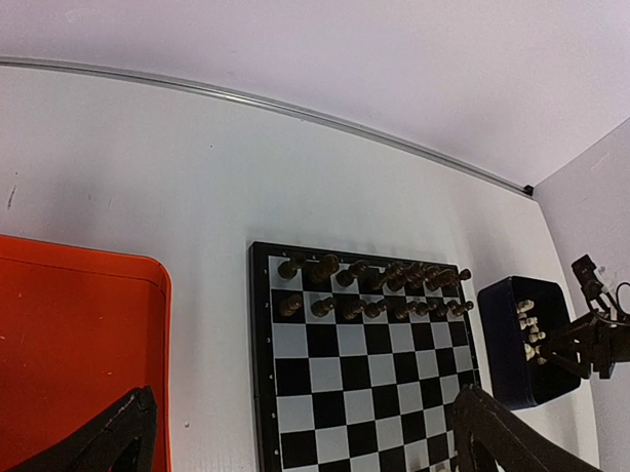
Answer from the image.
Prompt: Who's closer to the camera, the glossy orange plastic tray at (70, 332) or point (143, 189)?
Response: The glossy orange plastic tray at (70, 332)

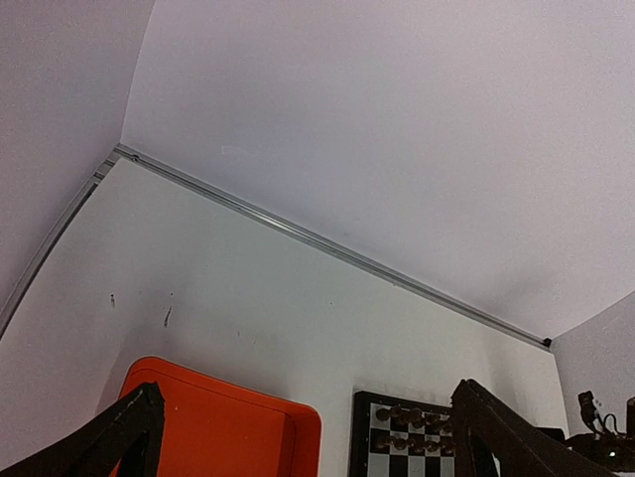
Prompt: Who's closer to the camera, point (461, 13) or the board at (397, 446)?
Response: Point (461, 13)

